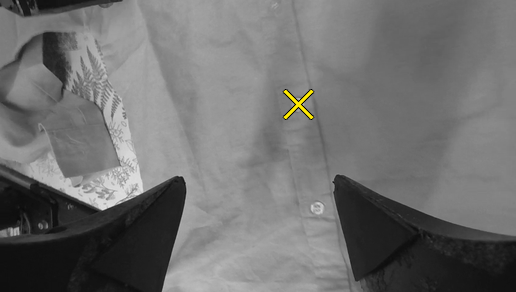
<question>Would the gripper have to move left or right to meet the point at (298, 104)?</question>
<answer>Right</answer>
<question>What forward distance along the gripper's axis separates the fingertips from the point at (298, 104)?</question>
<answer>89 mm</answer>
